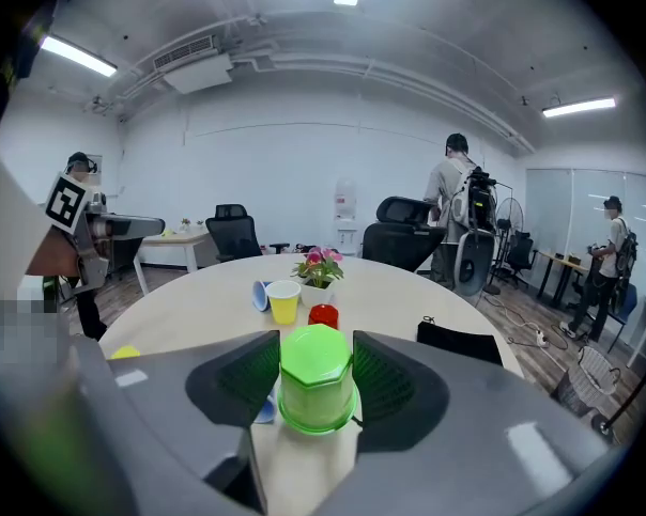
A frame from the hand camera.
The camera sees the upright pale yellow cup @ x=285, y=300 at a depth of 299mm.
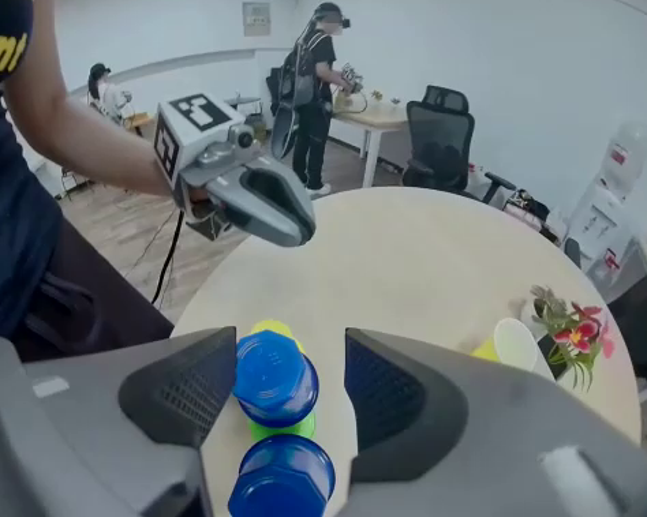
The camera sees the point at x=457, y=232 at a depth of 457mm.
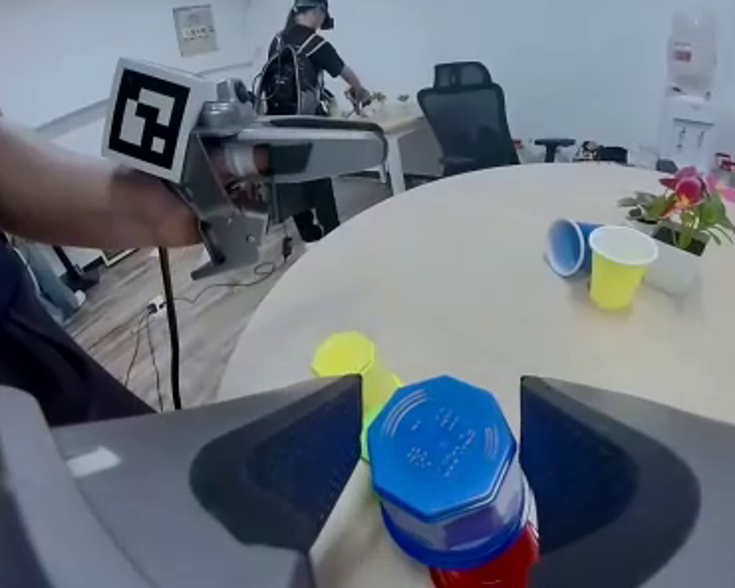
The camera sees the point at x=461, y=255 at a depth of 416mm.
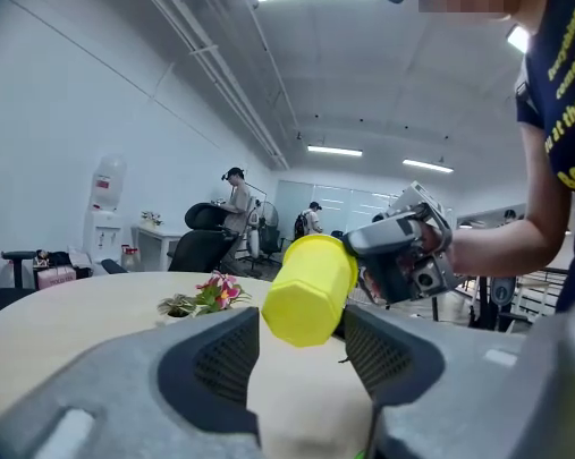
The camera sees the point at x=328, y=220 at a depth of 4492mm.
